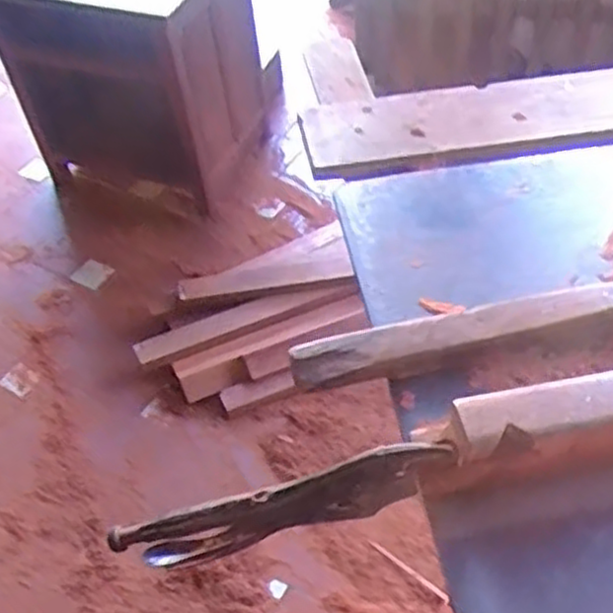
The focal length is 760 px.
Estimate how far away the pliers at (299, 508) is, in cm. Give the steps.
Opposite edges: (115, 552), (453, 448)
Real span across the view ≈ 22.6 cm
Apparent span = √((453 − 115)² + (552 − 448)²) = 354 px
Distance = focal length × real span ÷ apparent span = 760 × 22.6 ÷ 354 = 48.5 cm
